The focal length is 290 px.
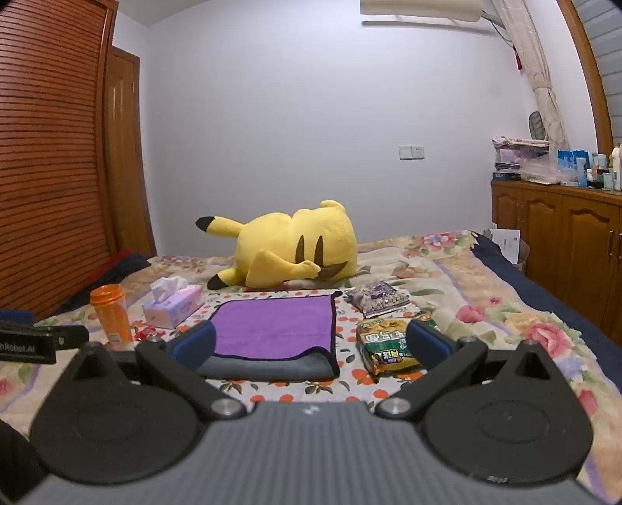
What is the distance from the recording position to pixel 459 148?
169.0 centimetres

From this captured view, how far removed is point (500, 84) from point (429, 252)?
1634 millimetres

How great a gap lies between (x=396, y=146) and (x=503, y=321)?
4.948 feet

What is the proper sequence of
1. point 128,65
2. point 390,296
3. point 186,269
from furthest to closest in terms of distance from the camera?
point 128,65 > point 186,269 > point 390,296

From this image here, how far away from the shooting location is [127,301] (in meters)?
0.759

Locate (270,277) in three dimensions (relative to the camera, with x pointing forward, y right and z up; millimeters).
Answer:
(809, -120, -64)

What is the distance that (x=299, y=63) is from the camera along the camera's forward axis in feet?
5.453

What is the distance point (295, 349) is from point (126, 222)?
1.839 m

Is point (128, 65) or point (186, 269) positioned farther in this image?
point (128, 65)

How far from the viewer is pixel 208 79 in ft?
5.674

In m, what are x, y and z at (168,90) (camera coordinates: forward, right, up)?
(1.769, -1.125, 1.279)

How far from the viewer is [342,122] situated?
174.5cm

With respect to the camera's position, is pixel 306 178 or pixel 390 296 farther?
pixel 306 178

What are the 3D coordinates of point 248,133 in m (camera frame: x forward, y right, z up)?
(1.815, -0.442, 0.828)

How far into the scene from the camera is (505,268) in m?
0.785

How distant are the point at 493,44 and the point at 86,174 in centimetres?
268.8

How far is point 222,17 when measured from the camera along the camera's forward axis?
158.5 centimetres

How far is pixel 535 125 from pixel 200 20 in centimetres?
268.0

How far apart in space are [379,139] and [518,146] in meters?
0.937

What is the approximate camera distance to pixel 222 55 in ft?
5.497

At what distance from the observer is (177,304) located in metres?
0.617

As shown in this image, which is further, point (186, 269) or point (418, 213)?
point (418, 213)

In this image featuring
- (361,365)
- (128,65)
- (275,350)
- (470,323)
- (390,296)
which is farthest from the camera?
(128,65)
